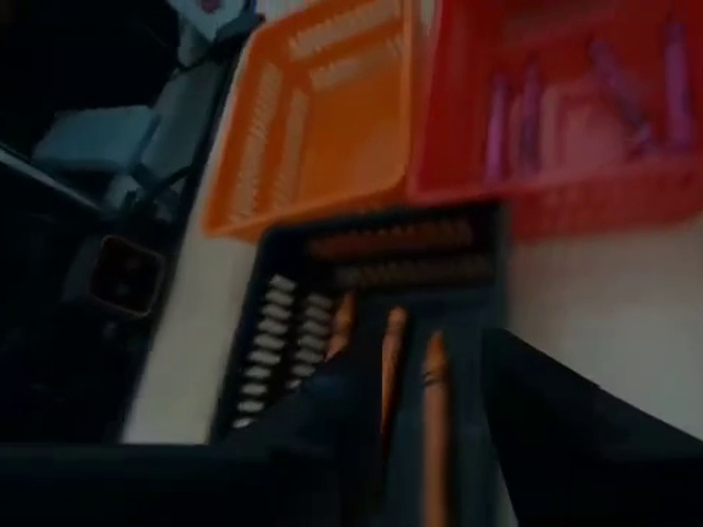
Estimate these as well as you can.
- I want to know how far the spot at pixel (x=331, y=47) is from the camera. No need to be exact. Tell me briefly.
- Close to 12 inches.
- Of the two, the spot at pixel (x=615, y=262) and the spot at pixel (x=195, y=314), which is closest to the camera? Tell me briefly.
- It's the spot at pixel (x=615, y=262).
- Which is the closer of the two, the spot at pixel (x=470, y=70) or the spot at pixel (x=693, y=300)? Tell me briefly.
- Pretty sure it's the spot at pixel (x=693, y=300).
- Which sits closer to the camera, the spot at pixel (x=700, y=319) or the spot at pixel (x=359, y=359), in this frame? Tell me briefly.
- The spot at pixel (x=359, y=359) is the nearer one.
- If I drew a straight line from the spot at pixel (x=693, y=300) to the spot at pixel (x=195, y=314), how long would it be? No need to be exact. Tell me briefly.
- About 10 inches apart.
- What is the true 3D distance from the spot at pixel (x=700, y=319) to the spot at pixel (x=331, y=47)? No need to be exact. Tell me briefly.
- Roughly 10 inches in a straight line.
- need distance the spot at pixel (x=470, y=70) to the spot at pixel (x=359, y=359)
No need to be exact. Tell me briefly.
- Straight line: 8 inches.
